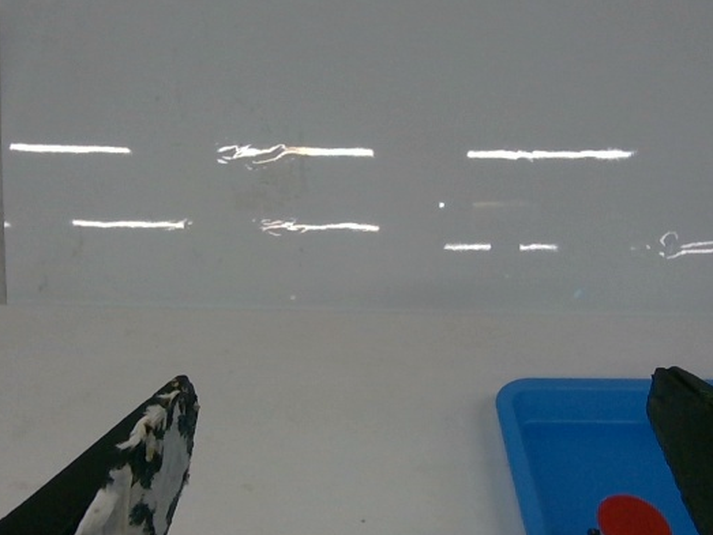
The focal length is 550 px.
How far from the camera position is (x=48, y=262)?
25.82 inches

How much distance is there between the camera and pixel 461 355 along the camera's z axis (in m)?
0.554

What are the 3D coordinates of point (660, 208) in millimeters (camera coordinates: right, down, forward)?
(341, -66, 607)

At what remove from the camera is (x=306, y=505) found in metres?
0.406

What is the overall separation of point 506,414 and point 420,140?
314 mm

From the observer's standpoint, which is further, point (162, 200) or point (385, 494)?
point (162, 200)

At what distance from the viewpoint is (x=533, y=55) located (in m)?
0.587

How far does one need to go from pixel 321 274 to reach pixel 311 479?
26.6cm

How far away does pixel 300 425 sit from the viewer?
1.565 feet

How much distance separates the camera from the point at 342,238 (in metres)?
0.632

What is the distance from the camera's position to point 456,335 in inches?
23.11

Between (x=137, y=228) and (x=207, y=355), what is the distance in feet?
0.603

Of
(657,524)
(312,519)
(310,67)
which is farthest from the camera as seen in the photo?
(310,67)

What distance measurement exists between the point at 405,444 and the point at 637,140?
41.9 centimetres

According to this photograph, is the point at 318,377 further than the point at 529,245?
No

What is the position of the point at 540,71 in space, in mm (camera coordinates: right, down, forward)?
(199, -212, 590)

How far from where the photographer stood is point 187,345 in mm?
586

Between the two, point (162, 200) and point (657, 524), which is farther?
point (162, 200)

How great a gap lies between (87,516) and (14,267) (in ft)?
2.274

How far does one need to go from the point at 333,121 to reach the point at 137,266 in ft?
0.919

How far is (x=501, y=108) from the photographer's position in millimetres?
598

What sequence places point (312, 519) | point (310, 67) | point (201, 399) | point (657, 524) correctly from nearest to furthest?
1. point (657, 524)
2. point (312, 519)
3. point (201, 399)
4. point (310, 67)

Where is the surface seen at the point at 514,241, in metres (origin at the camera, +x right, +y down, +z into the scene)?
(0.179, -0.029, 0.620)
